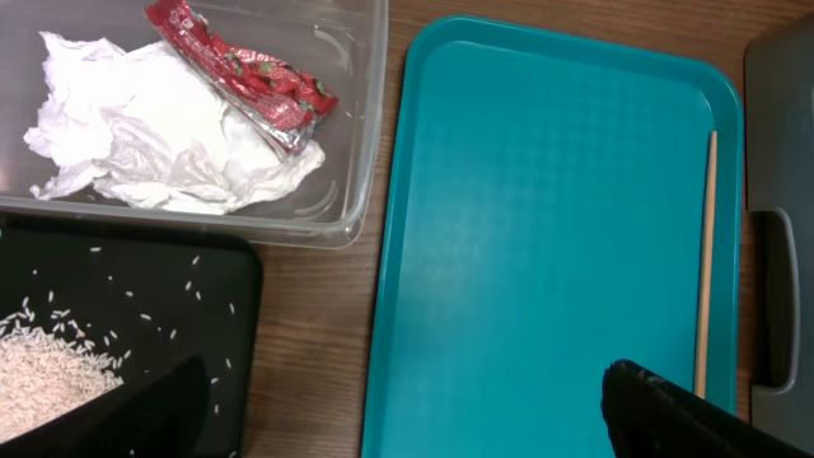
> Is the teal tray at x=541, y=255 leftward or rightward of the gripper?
right
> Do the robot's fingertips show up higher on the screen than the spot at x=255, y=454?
yep
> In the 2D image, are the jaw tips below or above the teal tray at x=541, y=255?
below
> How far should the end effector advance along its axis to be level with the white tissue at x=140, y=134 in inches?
approximately 8.1 inches
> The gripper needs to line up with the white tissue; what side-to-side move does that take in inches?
left by 7.1 inches
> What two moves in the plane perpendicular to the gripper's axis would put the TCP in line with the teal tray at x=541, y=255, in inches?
right by 4.3 inches; down by 3.8 inches
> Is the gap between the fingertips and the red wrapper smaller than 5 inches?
nope
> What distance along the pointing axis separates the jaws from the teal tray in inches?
approximately 8.9 inches
